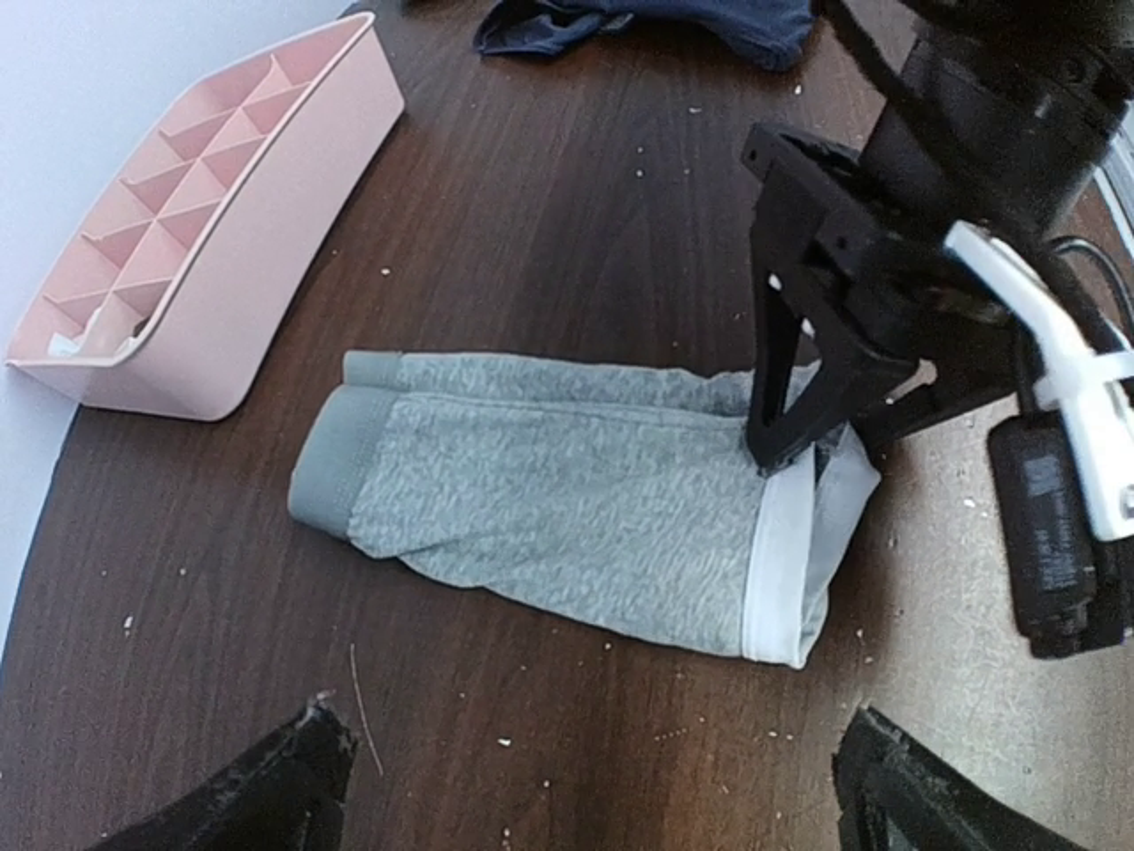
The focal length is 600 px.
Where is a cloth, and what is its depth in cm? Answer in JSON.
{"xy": [599, 495], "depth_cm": 20.9}
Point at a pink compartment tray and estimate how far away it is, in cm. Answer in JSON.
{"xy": [215, 178], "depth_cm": 34.5}
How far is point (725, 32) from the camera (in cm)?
32.3
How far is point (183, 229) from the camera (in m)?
0.322
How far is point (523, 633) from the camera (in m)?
0.212
